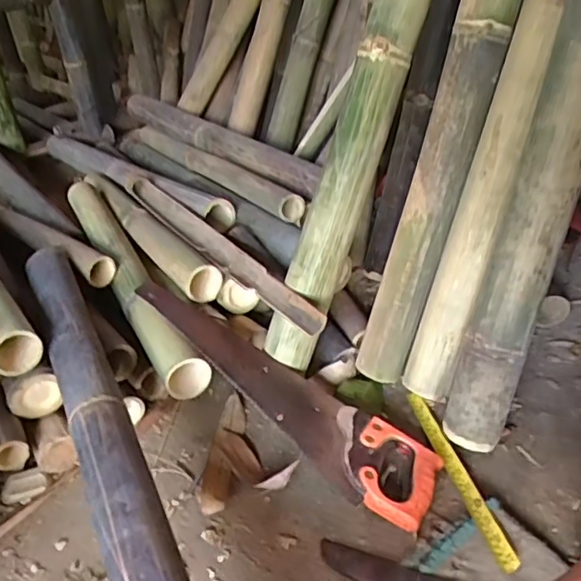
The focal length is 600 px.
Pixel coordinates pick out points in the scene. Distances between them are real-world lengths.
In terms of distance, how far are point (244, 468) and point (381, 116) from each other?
0.490m

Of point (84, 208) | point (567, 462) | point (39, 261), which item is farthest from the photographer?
point (84, 208)

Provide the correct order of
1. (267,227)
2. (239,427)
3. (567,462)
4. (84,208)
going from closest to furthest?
(567,462)
(239,427)
(267,227)
(84,208)

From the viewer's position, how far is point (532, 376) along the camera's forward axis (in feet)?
2.903

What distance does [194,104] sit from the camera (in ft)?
5.522

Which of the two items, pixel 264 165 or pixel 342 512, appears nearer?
pixel 342 512

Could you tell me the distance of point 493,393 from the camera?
72.7 centimetres

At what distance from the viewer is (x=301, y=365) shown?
2.756 ft

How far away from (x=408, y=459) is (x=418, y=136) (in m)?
0.551

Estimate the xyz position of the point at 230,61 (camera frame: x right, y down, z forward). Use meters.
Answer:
(-0.165, -0.626, 1.637)

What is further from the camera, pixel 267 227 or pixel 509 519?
pixel 267 227

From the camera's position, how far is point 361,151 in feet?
2.532

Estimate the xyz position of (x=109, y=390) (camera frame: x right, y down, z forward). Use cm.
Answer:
(-21.6, 11.9, 71.7)

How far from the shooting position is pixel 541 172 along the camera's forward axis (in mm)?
667

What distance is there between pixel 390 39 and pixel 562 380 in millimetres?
534

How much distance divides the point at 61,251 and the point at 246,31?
0.908 metres

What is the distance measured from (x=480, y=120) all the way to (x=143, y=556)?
0.631 meters

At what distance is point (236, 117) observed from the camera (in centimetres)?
162.1

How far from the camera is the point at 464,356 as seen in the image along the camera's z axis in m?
0.761

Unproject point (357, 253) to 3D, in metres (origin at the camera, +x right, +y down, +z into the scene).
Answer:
(0.130, -0.070, 1.155)

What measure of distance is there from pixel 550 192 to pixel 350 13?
0.936m

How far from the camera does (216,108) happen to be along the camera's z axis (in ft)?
5.573

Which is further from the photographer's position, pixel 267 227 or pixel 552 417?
pixel 267 227
